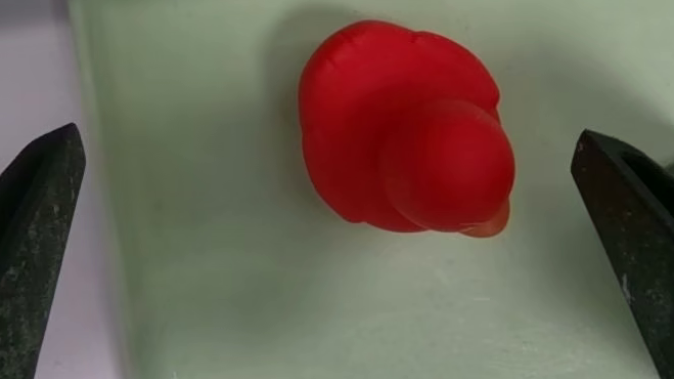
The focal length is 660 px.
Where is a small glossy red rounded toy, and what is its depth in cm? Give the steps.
Position in the image: (404, 127)
Edge pixels: (300, 121), (503, 132)
Size in pixels = sqrt((503 - 300)^2 + (132 - 121)^2) = 203 px
Real size: about 4.3 cm
Depth = focal length * real size / size in pixels = 660 * 4.3 / 203 = 14.0 cm
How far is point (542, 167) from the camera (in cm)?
16.7
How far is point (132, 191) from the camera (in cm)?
16.6
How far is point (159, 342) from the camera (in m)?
0.169
